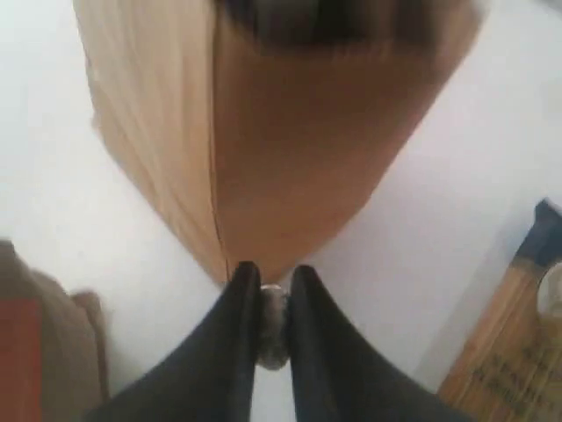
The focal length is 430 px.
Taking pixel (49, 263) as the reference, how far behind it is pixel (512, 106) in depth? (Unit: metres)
0.086 m
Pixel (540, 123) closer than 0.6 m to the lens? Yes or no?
yes
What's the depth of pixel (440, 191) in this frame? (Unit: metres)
0.383 m
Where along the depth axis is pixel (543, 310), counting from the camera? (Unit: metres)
0.318 m
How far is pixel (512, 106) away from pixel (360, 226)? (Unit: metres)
0.202 m
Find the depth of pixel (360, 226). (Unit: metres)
0.364 m
